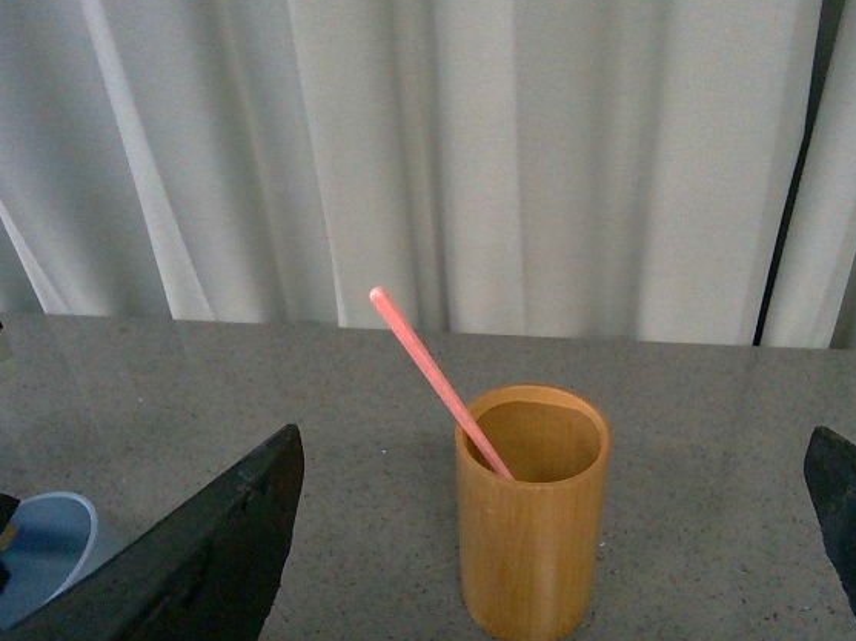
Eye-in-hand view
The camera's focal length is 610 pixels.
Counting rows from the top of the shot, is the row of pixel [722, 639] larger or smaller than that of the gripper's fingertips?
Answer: larger
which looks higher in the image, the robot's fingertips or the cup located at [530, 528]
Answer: the robot's fingertips
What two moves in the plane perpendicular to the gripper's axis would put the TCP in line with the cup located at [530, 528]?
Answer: 1.0 cm right; 17.6 cm down
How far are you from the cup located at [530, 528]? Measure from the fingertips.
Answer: 22.0 cm
